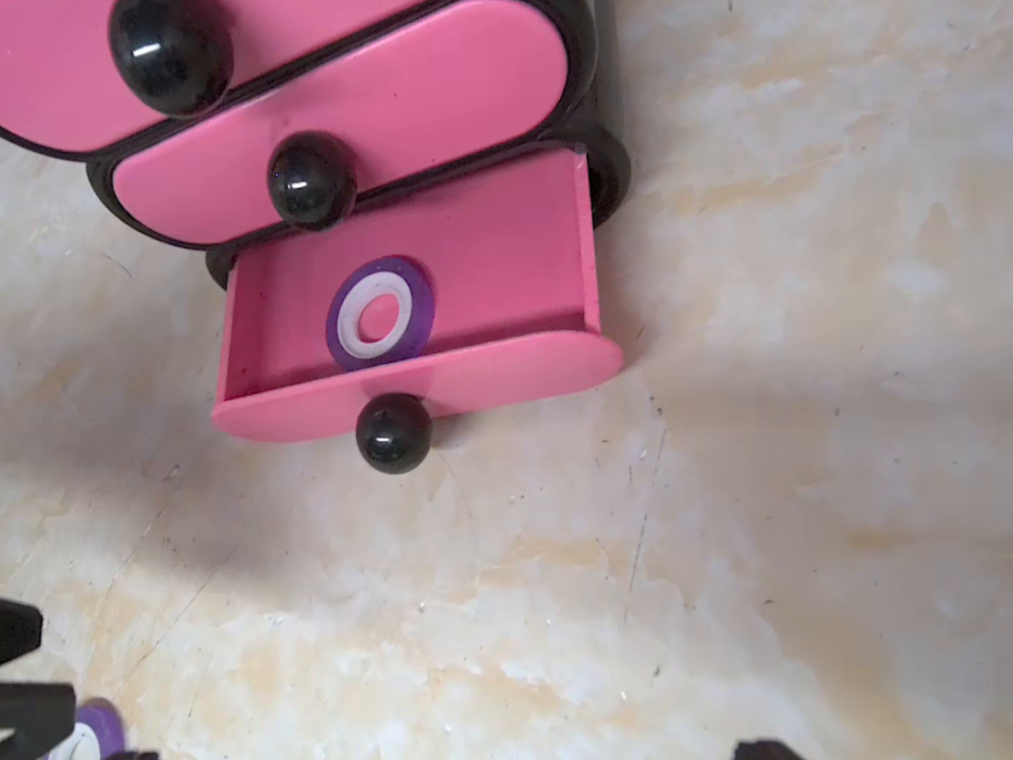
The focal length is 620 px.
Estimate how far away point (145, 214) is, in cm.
25.2
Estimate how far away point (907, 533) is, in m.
0.197
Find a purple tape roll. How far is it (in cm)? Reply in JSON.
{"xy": [392, 276], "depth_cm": 28.5}
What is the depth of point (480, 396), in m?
0.252
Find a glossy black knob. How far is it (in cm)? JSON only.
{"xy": [167, 24], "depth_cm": 15.8}
